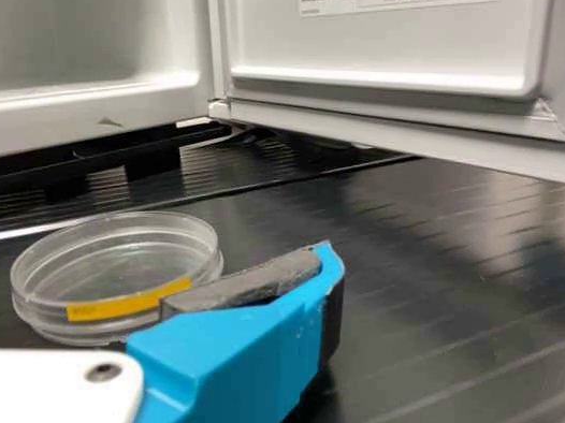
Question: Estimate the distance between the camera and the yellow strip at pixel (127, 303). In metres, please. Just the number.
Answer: 0.183

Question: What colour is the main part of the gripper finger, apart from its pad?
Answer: The main part of the gripper finger is bright blue.

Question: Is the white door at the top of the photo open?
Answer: Yes, the white door is open.

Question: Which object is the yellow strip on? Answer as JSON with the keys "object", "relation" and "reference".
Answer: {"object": "yellow strip", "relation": "on", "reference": "clear round dish"}

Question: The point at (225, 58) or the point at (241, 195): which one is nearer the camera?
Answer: point at (241, 195)

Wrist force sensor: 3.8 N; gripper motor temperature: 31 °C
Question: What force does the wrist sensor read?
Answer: 3.8 N

